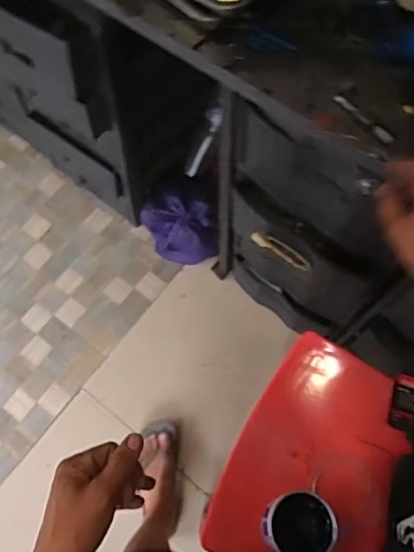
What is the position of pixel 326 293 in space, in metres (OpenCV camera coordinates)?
(0.258, 0.037, 1.135)

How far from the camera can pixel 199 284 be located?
1.469 m

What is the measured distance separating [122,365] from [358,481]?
0.716 metres

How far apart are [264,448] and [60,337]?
0.735 metres

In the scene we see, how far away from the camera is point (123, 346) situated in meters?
1.441

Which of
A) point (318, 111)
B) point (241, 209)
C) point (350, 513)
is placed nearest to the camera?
point (318, 111)

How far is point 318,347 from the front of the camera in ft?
3.280

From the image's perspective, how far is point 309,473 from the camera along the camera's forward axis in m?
0.927

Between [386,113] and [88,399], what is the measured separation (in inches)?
42.02

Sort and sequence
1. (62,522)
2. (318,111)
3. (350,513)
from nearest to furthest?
1. (62,522)
2. (318,111)
3. (350,513)

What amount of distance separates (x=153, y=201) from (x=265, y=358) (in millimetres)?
532

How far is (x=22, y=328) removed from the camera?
146.9cm

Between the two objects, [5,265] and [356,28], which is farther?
[5,265]

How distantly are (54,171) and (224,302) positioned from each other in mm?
685

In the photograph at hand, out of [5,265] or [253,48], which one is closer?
[253,48]

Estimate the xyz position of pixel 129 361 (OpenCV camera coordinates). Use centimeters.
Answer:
(-20.9, 23.2, 143.0)

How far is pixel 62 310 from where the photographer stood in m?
1.476

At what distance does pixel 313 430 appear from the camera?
37.29 inches

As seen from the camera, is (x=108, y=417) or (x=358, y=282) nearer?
(x=358, y=282)

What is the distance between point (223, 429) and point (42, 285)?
0.648 meters

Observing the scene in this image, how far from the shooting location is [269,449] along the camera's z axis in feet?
3.076

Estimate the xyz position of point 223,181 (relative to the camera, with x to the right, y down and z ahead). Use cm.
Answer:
(3.2, -18.5, 101.5)

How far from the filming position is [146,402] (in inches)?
55.52
